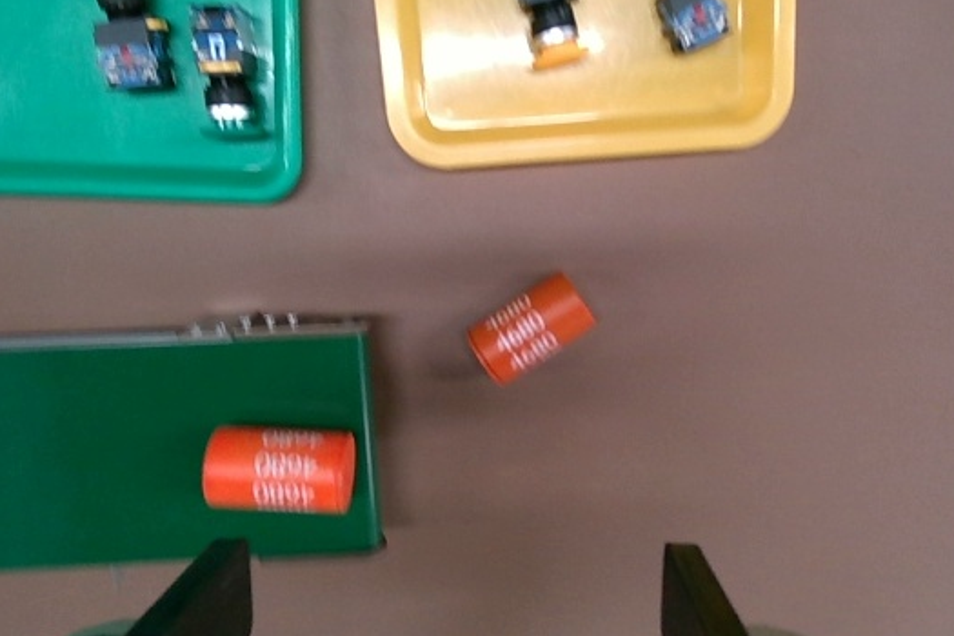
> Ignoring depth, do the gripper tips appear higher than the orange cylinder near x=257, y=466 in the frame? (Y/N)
N.
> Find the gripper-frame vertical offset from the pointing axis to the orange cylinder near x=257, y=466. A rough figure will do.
3 in down.
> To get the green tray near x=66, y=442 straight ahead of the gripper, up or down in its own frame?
Down.
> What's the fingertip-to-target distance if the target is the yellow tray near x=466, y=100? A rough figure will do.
About 14 in.
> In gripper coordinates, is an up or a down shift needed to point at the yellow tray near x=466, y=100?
Up.
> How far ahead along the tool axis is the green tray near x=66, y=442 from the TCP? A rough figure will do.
About 11 in.
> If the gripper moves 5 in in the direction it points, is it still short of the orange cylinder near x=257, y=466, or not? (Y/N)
Y.
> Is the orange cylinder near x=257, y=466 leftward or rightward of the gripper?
Left.
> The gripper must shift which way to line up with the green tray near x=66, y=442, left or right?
Left.
